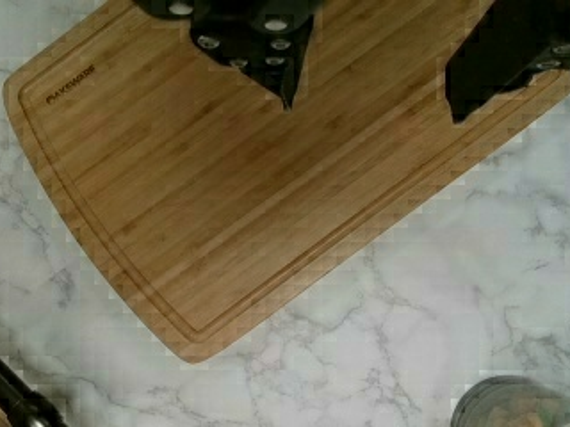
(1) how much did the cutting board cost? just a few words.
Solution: can't tell from the photo
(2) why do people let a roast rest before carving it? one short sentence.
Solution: resting helps the meat hold onto its juices when it's cut.
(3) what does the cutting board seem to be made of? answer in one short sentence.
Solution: it looks like it's made of wood or bamboo.
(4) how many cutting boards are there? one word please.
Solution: one
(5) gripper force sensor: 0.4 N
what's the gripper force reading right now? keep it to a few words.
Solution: 0.4 N
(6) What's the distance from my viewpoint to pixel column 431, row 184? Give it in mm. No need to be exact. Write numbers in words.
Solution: four hundred fifty-six millimetres
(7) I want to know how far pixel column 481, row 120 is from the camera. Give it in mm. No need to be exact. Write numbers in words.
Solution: four hundred sixty-one millimetres
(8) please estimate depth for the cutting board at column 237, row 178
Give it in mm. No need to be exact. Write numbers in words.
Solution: four hundred fifty-eight millimetres
